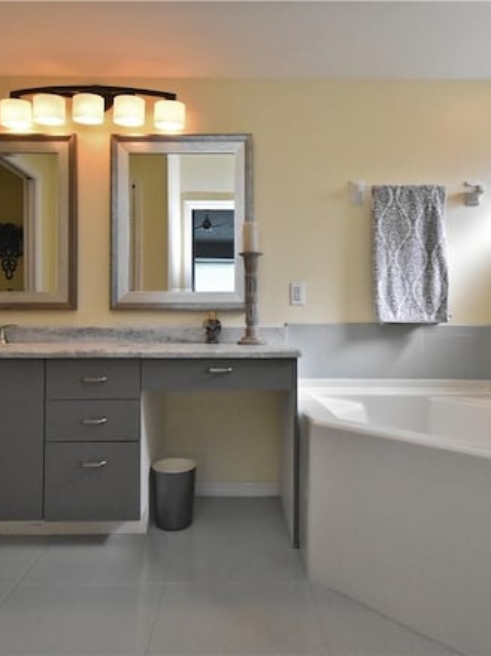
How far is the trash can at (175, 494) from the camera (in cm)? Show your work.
Edges: (173, 457), (173, 531)
True size: about 32.4 cm
Size in the image = 531 - 457 = 74 px
Focal length: about 420 px
Depth = focal length * true size / size in the image = 420 * 32.4 / 74 = 183.9 cm
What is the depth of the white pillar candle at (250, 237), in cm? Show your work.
Edges: (250, 221), (250, 252)
True size: about 14.6 cm
Size in the image = 252 - 221 = 31 px
Depth = focal length * true size / size in the image = 420 * 14.6 / 31 = 197.8 cm
